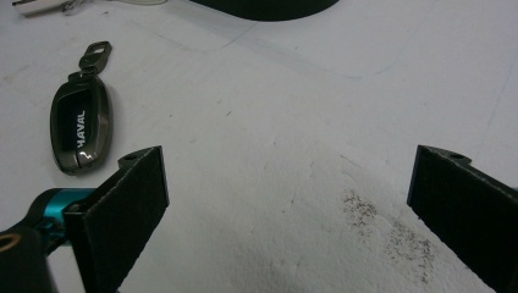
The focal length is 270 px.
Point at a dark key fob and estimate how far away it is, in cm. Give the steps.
Position in the image: (81, 122)
Edge pixels: (51, 108), (109, 108)
Size in the image = 109 − 51 = 58 px
Physical size ≈ 3.9 cm
Distance = focal length × physical size ÷ size in the image = 270 × 3.9 ÷ 58 = 18.2 cm
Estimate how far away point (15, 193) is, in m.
0.17
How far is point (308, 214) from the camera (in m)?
0.15
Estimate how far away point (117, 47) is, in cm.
25.7
